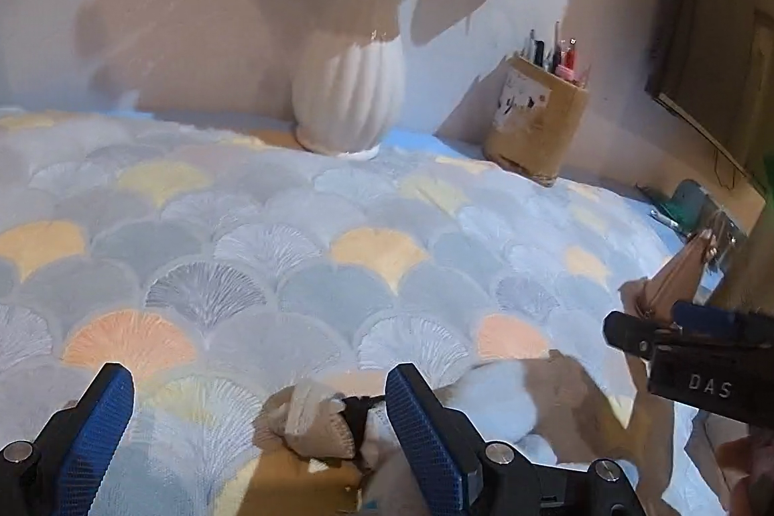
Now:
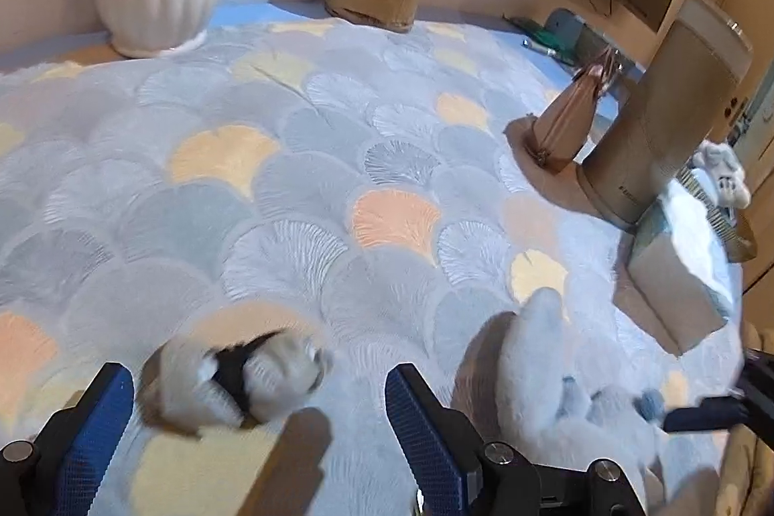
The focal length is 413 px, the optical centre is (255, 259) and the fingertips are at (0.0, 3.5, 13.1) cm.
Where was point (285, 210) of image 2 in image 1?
[423, 310]
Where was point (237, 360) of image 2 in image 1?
[362, 406]
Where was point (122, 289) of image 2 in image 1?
[269, 330]
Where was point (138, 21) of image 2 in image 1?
[327, 120]
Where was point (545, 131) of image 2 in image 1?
[655, 290]
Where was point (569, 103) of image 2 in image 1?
[679, 264]
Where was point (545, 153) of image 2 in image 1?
[651, 312]
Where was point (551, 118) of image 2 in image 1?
[661, 279]
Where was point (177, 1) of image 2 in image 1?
[363, 111]
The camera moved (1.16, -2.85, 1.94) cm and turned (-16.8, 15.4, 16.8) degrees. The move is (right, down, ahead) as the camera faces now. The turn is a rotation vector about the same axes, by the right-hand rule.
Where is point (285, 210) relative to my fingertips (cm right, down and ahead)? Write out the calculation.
In image 1: (423, 310)
Lens distortion: small
With the camera's turn undone = (423, 310) rotated by (16.8, -15.4, -16.8) degrees = (296, 157)
Shift in y = 157 - 210 = -53 px
Pixels from centre = 157 - 259 = -102 px
Depth = (focal length * move down - pixels from centre * move ahead) / shift = (413 * (-2.85) - (-102) * 1.94) / (-53) = (-1177.05 - (-197.88)) / (-53) = -979.17 / (-53) = 18.5 cm
Right of the camera = (x - centre x) * depth / focal length = (285 - 255) * 18.5 / 413 = 1.3 cm
Down from the camera = (y - centre y) * depth / focal length = (210 - 259) * 18.5 / 413 = -2.2 cm
From the fingertips = (right, down, depth) - fingertips = (1.3, -2.2, 18.5) - (0.0, 3.5, 13.1) = (1.3, -5.7, 5.4) cm
Between the fingers? no
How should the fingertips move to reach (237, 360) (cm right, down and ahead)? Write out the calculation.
In image 1: (362, 406)
Lens distortion: small
With the camera's turn undone = (362, 406) rotated by (16.8, -15.4, -16.8) degrees = (265, 259)
Shift in y = 259 - 360 = -101 px
Pixels from centre = 259 - 259 = 0 px
Depth = (focal length * move down - pixels from centre * move ahead) / shift = (413 * (-2.85) - 0 * 1.94) / (-101) = (-1177.05 - 0) / (-101) = -1177.05 / (-101) = 11.7 cm
Right of the camera = (x - centre x) * depth / focal length = (237 - 255) * 11.7 / 413 = -0.5 cm
Down from the camera = (y - centre y) * depth / focal length = (360 - 259) * 11.7 / 413 = 2.9 cm
From the fingertips = (right, down, depth) - fingertips = (-0.5, 2.9, 11.7) - (0.0, 3.5, 13.1) = (-0.5, -0.6, -1.4) cm
Between the fingers? yes
